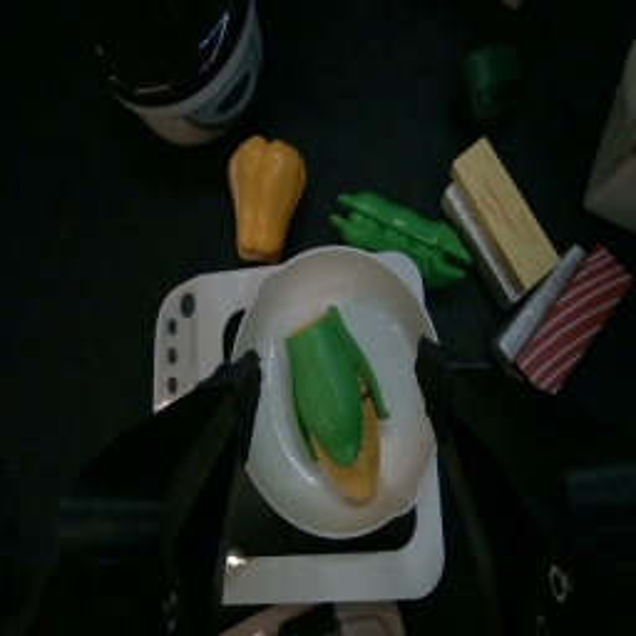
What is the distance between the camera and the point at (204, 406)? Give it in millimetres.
102

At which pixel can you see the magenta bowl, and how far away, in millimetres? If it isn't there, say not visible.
not visible

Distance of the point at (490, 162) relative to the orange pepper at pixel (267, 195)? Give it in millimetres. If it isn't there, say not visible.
157

